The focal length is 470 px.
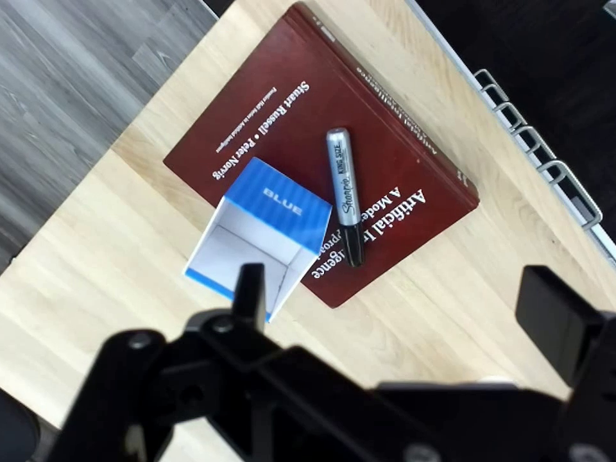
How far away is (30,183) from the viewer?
167.6cm

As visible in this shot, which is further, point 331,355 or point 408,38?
point 331,355

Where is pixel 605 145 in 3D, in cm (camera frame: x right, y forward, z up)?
(80.6, 128.3, 23.1)

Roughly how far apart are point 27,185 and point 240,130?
155.6 cm

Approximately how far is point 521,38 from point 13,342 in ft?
4.204

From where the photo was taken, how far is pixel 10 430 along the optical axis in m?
1.493

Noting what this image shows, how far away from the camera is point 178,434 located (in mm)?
738

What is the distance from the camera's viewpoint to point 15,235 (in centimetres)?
180.0

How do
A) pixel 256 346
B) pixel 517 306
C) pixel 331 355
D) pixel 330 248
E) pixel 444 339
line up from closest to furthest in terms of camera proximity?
1. pixel 256 346
2. pixel 517 306
3. pixel 330 248
4. pixel 444 339
5. pixel 331 355

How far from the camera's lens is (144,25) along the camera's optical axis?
53.24 inches

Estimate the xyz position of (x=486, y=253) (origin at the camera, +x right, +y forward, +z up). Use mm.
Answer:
(189, 501, -23)

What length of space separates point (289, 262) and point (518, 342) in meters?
0.284

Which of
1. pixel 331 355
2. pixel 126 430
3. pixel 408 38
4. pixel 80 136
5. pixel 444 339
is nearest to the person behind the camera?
pixel 126 430

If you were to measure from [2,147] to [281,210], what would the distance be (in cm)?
161.9

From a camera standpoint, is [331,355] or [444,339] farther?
[331,355]

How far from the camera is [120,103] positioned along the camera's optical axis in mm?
1475

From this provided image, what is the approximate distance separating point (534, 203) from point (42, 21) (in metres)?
1.495

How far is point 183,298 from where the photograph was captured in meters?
0.600

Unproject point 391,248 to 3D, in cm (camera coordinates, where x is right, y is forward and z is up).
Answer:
(8.3, 47.3, -1.7)

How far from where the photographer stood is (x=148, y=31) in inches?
53.39

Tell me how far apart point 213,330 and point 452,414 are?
2.21 inches

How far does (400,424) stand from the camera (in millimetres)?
75

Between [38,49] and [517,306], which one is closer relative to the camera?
[517,306]
